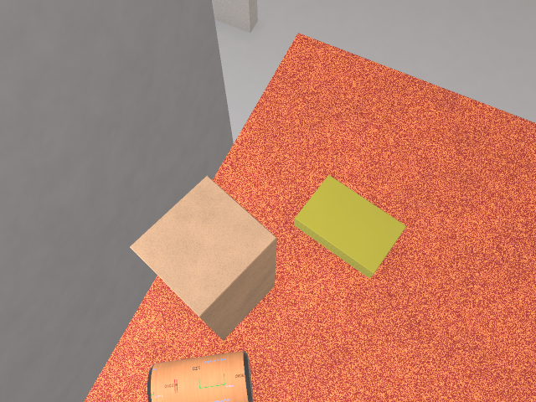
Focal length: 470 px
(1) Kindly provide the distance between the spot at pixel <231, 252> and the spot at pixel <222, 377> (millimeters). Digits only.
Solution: 199
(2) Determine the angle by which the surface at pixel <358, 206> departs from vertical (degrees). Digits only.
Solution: 90
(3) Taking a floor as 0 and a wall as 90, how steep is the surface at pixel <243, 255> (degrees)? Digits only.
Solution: 0
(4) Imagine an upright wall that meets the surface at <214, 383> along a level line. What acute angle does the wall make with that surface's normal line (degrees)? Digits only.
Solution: 2
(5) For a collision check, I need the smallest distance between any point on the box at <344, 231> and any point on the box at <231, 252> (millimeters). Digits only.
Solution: 86
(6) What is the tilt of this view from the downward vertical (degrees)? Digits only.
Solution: 22
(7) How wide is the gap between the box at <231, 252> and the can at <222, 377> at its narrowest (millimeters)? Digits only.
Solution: 19
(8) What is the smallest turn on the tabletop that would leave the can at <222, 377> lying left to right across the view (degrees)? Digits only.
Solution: 8
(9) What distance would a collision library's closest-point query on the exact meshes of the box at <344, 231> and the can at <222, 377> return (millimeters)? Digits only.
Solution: 186
